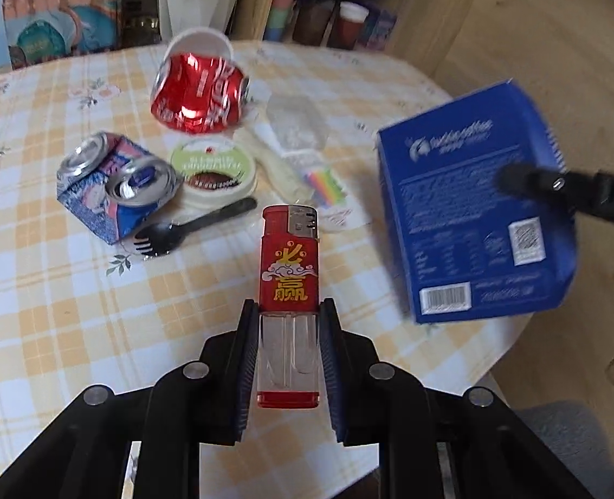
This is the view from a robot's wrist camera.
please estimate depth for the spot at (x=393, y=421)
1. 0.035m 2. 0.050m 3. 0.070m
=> 3. 0.070m
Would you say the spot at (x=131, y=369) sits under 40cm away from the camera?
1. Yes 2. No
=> 1. Yes
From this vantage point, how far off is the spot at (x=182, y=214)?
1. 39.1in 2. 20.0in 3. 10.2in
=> 3. 10.2in
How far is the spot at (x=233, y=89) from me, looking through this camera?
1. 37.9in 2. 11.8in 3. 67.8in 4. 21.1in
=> 2. 11.8in
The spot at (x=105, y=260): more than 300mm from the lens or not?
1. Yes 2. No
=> 2. No
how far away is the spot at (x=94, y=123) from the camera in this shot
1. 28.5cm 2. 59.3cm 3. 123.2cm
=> 1. 28.5cm
